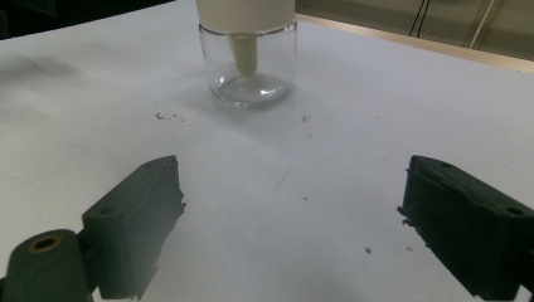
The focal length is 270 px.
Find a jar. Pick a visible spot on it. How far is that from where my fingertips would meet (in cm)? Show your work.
Where the fingertips would meet: pixel (288, 166), depth ≈ 11.2 cm
Jar: pixel (247, 28), depth ≈ 20.2 cm
Ahead = object depth − fingertip depth = 20.2 − 11.2 = 9.0 cm
Right of the fingertips ≈ -2.3 cm
Down from the fingertips ≈ -9.7 cm
Total distance = √(ahead² + right² + down²) = √(9.0² + (-2.3)² + (-9.7)²) = 13.4 cm
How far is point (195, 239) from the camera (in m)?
0.154
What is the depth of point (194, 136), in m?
0.224
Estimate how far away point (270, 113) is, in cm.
24.7
